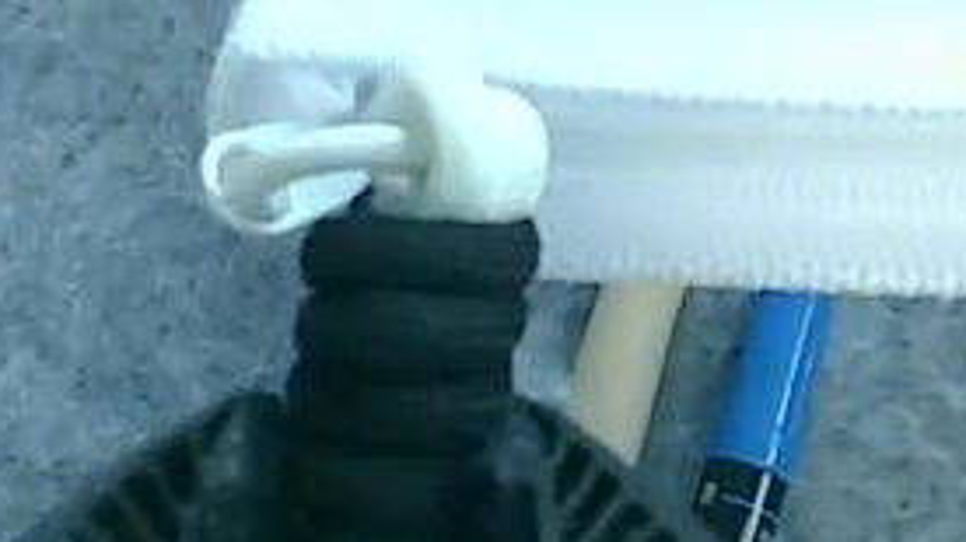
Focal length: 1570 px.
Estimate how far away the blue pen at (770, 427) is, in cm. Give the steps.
True size ~ 1.0 cm
Edge pixels: (714, 413), (802, 435)
Size in the image = sqrt((802 - 714)**2 + (435 - 413)**2) = 91 px
Distance = focal length * true size / size in the image = 1570 * 1.0 / 91 = 17.3 cm
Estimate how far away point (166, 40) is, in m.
0.240
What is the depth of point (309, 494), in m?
0.118
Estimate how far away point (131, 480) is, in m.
0.112
